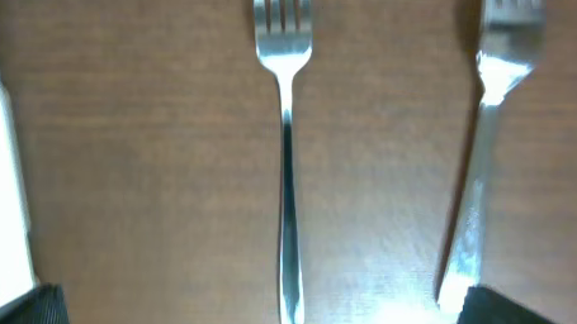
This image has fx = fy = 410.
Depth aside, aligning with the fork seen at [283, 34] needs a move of 1 centimetre to the right and 4 centimetres up.
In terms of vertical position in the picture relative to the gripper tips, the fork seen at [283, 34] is further up.
